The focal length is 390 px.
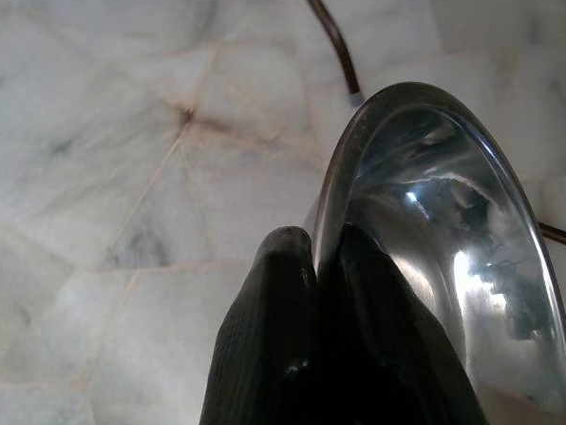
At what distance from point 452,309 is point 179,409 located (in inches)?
22.10

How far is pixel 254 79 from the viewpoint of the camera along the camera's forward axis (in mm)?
713

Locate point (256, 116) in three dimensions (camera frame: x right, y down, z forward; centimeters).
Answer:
(-4.7, -17.3, 70.2)

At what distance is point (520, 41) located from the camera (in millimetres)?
822

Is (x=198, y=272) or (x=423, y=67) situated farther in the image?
(x=423, y=67)

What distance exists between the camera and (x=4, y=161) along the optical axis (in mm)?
648

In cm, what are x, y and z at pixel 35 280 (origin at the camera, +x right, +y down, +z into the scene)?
(-39.7, 11.0, 62.3)

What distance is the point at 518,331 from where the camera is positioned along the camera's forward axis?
7.30 inches

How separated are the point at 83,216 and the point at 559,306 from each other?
0.657m

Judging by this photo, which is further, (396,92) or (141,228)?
(141,228)

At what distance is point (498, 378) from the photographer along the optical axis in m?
0.181

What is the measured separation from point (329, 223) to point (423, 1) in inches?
35.83

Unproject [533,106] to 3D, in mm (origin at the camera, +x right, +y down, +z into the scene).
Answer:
(532, -226, 812)

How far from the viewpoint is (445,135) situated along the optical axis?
6.26 inches

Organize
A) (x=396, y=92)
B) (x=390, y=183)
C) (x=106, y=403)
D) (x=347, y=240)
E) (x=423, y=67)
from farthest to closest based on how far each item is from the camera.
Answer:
(x=423, y=67), (x=106, y=403), (x=390, y=183), (x=396, y=92), (x=347, y=240)

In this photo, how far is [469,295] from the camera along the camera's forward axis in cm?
19.1

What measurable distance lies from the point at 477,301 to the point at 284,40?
0.668 metres

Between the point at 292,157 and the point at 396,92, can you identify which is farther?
the point at 292,157

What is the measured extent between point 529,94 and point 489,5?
0.212m

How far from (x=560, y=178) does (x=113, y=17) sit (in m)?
0.953

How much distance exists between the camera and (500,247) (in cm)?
18.8

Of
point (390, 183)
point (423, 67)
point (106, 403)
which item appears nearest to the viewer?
point (390, 183)

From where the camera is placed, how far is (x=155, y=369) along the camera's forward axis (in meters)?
0.620
